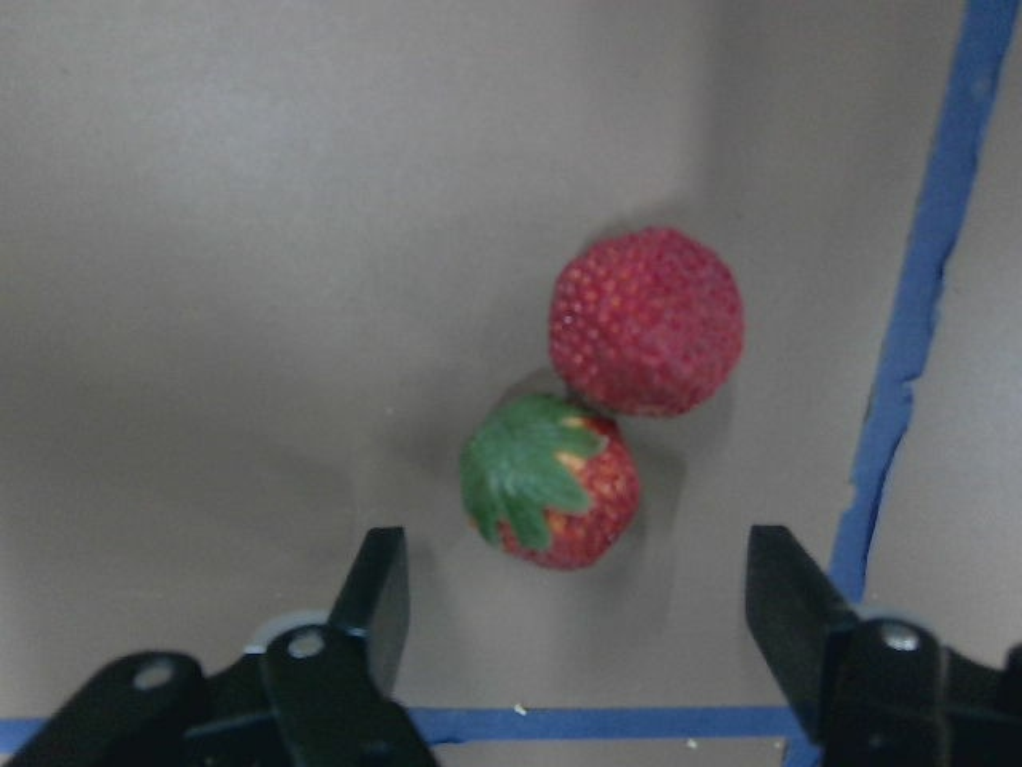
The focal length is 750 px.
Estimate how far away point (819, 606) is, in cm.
11.8
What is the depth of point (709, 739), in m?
0.184
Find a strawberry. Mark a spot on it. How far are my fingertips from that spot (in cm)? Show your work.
Where the fingertips would meet: pixel (577, 562), depth: about 15.9 cm
Strawberry: pixel (548, 470), depth: about 12.5 cm
Ahead = object depth - fingertip depth = 12.5 - 15.9 = -3.4 cm
Right of the fingertips: about -0.7 cm
Down from the fingertips: about -2.4 cm
Distance = sqrt(ahead^2 + right^2 + down^2) = sqrt((-3.4)^2 + (-0.7)^2 + (-2.4)^2) = 4.2 cm
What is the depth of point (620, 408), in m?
0.131
